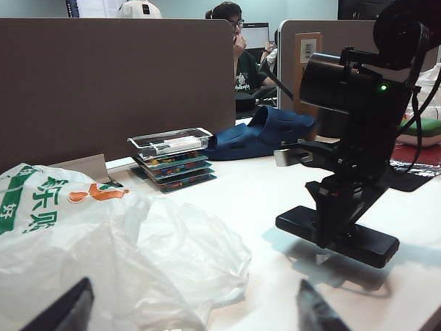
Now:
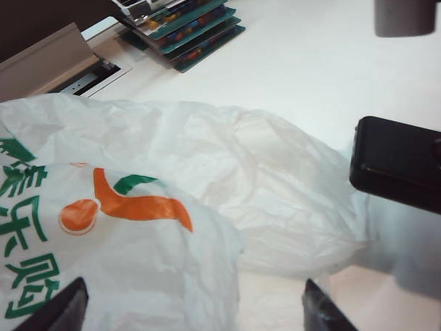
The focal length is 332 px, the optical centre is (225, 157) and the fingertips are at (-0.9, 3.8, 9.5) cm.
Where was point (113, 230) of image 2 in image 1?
[92, 203]
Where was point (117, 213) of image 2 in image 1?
[96, 196]
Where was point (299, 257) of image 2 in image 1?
[193, 281]
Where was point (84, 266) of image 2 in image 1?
[71, 219]
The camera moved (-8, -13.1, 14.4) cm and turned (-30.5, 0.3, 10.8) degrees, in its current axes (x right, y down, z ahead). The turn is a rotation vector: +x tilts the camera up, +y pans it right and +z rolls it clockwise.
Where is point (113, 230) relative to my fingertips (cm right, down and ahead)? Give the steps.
In image 1: (92, 203)
Lens distortion: small
With the camera's turn undone = (92, 203) rotated by (30.5, -0.3, -10.8) degrees = (77, 47)
Parallax in y = 47 - 230 = -183 px
Pixels from centre = 47 - 157 = -110 px
Depth = (focal length × move down - pixels from centre × move ahead) / parallax = (332 × (-13.1) - (-110) × 14.4) / (-183) = (-4349.2 - (-1584)) / (-183) = -2765.2 / (-183) = 15.1 cm
Right of the camera = (x - centre x) × depth / focal length = (113 - 225) × 15.1 / 332 = -5.1 cm
Down from the camera = (y - centre y) × depth / focal length = (230 - 157) × 15.1 / 332 = 3.3 cm
Offset = (right, down, depth) - fingertips = (-5.1, 3.3, 15.1) - (-0.9, 3.8, 9.5) = (-4.2, -0.5, 5.6) cm
Between the fingers? no
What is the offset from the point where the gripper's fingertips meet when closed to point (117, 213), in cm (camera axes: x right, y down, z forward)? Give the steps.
In image 1: (96, 196)
Lens distortion: small
With the camera's turn undone = (96, 196) rotated by (30.5, -0.3, -10.8) degrees = (78, 39)
Parallax in y = 39 - 213 = -174 px
Pixels from centre = 39 - 157 = -118 px
Depth = (focal length × move down - pixels from centre × move ahead) / parallax = (332 × (-13.1) - (-118) × 14.4) / (-174) = (-4349.2 - (-1699.2)) / (-174) = -2650 / (-174) = 15.2 cm
Right of the camera = (x - centre x) × depth / focal length = (117 - 225) × 15.2 / 332 = -4.9 cm
Down from the camera = (y - centre y) × depth / focal length = (213 - 157) × 15.2 / 332 = 2.6 cm
Offset = (right, down, depth) - fingertips = (-4.9, 2.6, 15.2) - (-0.9, 3.8, 9.5) = (-4.0, -1.2, 5.7) cm
Between the fingers? no
